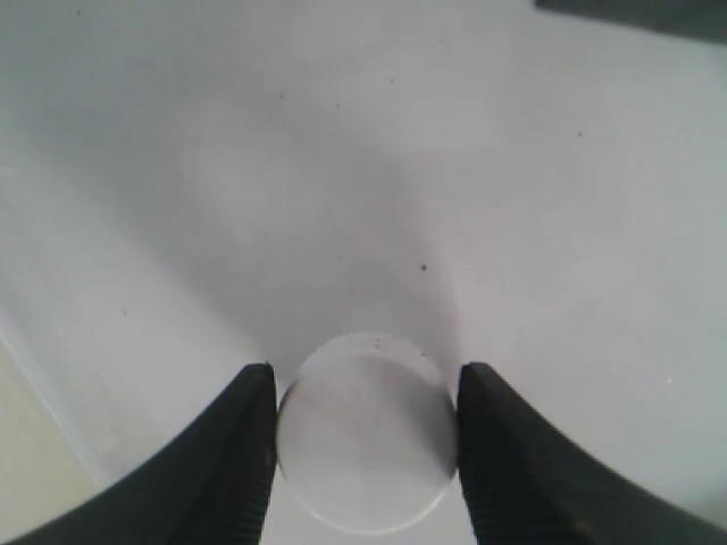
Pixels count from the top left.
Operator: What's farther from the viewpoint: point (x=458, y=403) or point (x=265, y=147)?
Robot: Point (x=265, y=147)
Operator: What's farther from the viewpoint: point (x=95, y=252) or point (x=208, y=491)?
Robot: Point (x=95, y=252)
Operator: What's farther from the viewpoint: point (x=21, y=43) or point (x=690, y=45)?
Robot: Point (x=21, y=43)
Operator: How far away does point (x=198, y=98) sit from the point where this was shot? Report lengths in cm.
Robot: Around 15.0 centimetres
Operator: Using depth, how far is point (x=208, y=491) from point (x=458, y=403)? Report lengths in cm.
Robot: Around 6.1 centimetres
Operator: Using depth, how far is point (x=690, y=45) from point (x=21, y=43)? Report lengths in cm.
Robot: Around 17.2 centimetres
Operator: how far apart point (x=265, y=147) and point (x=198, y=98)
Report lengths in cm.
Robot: Around 2.3 centimetres
